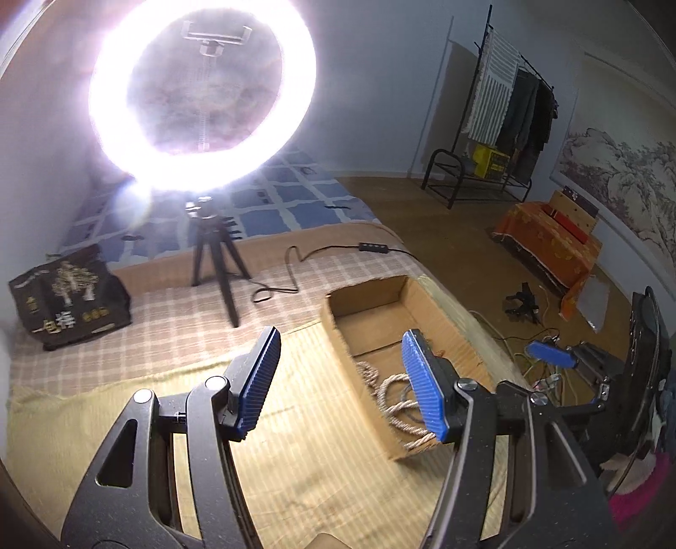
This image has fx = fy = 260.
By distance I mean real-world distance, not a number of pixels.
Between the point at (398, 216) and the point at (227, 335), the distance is 132.9 centimetres.
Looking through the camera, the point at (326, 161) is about 171.6 centimetres away.
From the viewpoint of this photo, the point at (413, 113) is 171.0 centimetres away.
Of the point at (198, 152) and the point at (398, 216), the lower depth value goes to the point at (198, 152).
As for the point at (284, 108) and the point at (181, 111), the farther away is the point at (284, 108).
